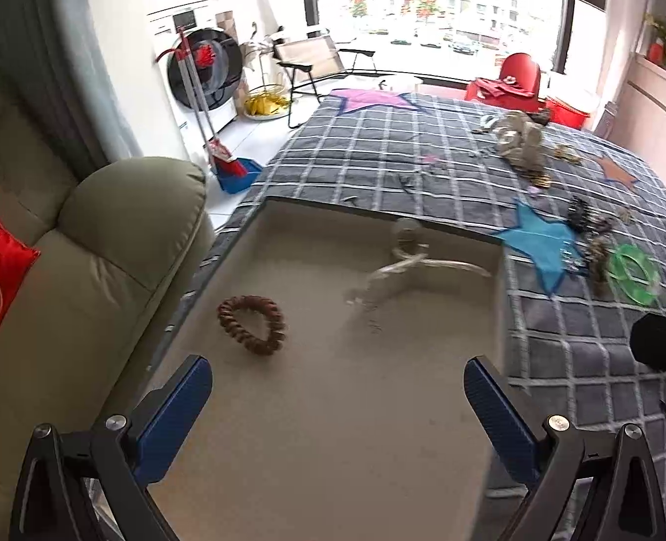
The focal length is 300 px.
**Please determine whether the spot at (110, 307) is closer to the camera than the spot at (563, 325). Write 1 for yes and 0 for no.**
0

**please estimate depth for the spot at (245, 51)
A rough figure will do. Don't use digits.**
one hundred forty centimetres

**Tell me how far into the scene the spot at (427, 62) sits, measured from the camera. A rough figure will do. Don't use digits.**
one hundred sixty-nine centimetres

**Tell me how much more distant the spot at (491, 71) is than the spot at (173, 197). A rough figure will do. Don't use digits.**
one hundred fourteen centimetres

**What's the depth to the spot at (404, 456)? A rough figure will do. Don't use digits.**
fifteen centimetres

**What is the distance between the spot at (427, 62) and the spot at (404, 456), measured point to point? A rough figure will do. Don't use digits.**
two hundred twenty-eight centimetres

